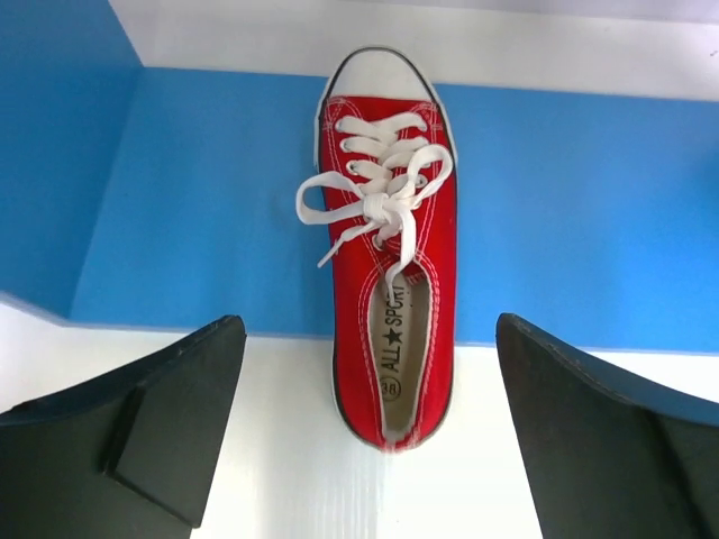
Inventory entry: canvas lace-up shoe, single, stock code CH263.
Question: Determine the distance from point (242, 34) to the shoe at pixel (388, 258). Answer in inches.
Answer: 10.3

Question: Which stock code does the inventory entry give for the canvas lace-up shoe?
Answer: The stock code given for the shoe is CH263.

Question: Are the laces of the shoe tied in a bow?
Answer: Yes, they are.

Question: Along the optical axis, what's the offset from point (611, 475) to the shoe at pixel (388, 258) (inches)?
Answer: 5.2

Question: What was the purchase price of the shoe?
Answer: The photo cannot show that.

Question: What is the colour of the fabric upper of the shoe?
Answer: Red.

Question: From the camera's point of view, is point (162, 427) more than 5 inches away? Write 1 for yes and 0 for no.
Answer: 0

